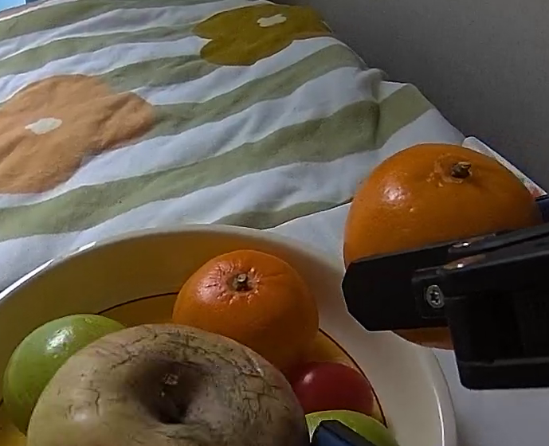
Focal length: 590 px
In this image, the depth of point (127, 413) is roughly 11.1 cm.
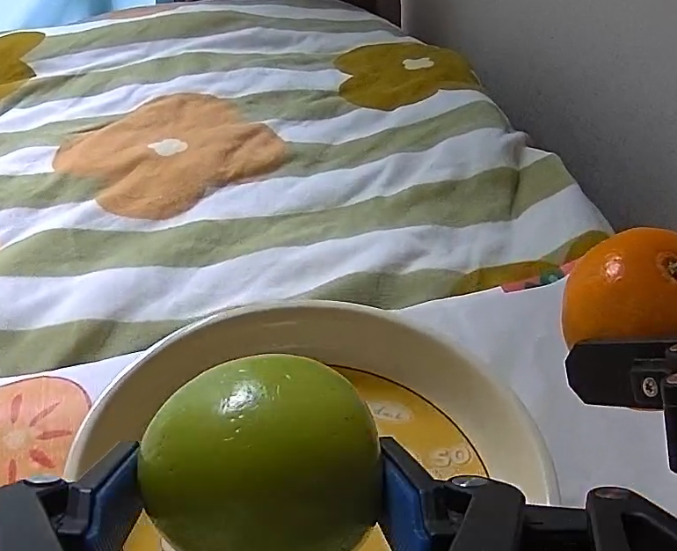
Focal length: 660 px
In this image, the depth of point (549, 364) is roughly 34.8 cm.
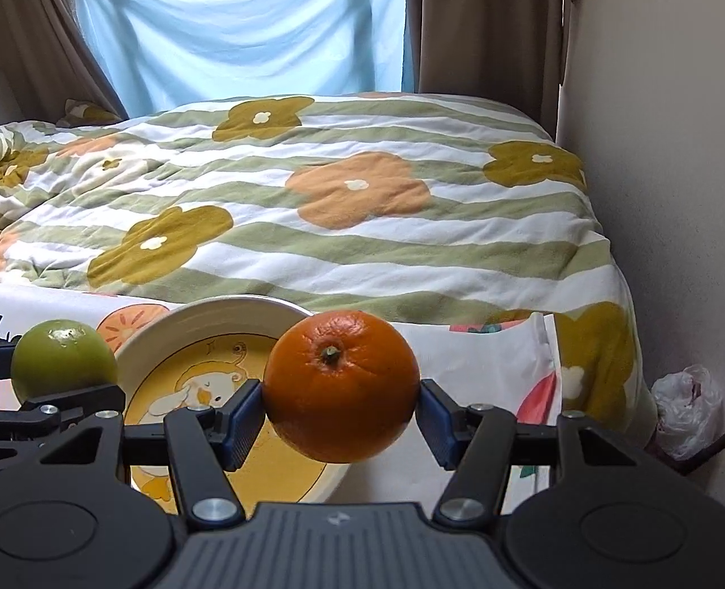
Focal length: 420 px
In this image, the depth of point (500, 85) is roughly 122.5 cm.
